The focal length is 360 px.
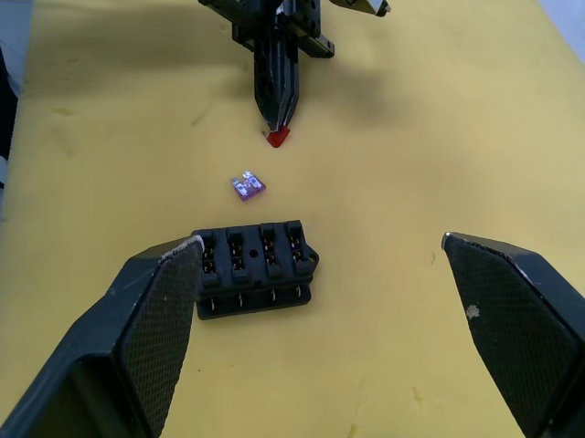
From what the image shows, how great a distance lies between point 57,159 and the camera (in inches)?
8.89

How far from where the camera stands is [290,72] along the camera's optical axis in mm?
268

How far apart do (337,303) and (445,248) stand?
118mm

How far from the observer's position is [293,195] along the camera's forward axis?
0.806 feet

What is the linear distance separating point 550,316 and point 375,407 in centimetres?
15.4

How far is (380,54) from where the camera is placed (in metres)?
0.336

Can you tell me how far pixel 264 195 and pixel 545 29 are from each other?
1.363 feet

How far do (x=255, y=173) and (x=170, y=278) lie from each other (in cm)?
17.5

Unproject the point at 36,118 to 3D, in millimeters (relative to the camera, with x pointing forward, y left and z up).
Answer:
(237, 173, 67)

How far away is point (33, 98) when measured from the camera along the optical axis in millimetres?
244

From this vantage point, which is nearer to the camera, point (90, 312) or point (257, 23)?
point (90, 312)

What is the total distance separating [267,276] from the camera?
188mm

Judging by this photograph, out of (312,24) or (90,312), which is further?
(312,24)

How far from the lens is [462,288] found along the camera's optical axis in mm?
97

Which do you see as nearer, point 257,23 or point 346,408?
point 346,408

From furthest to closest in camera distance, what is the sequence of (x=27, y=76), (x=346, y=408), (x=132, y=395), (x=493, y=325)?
(x=27, y=76), (x=346, y=408), (x=493, y=325), (x=132, y=395)

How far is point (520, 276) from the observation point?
71 millimetres

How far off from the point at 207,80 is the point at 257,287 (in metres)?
0.175

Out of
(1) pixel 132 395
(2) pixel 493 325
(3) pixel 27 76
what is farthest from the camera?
(3) pixel 27 76

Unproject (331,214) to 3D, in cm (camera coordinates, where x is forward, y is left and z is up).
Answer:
(24.4, -2.6, 0.2)

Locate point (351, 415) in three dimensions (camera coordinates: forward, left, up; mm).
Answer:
(188, -30, -105)

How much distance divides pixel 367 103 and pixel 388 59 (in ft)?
0.218

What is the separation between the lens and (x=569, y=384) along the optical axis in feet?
0.198
